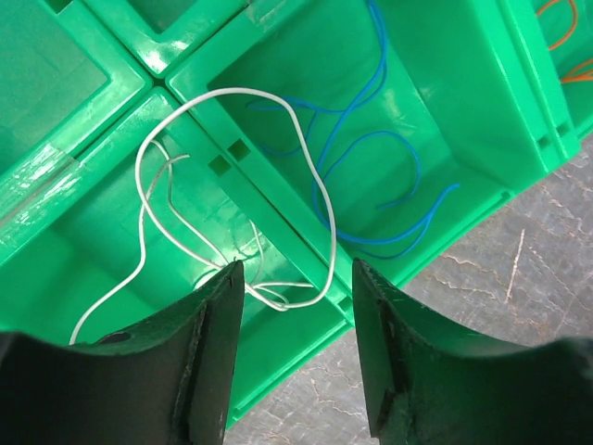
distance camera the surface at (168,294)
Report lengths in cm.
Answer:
23.6 cm
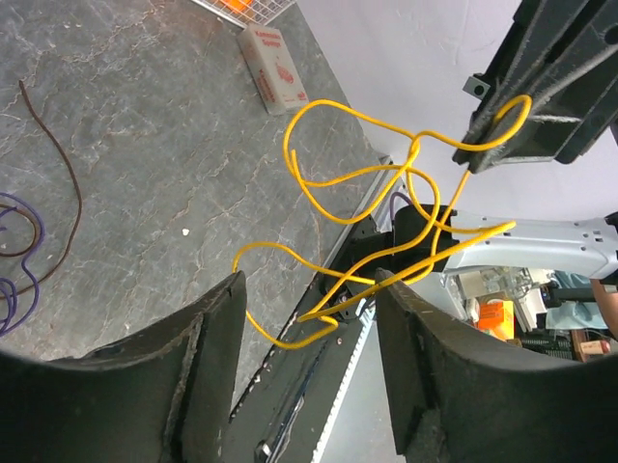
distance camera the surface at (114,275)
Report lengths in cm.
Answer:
28.9 cm
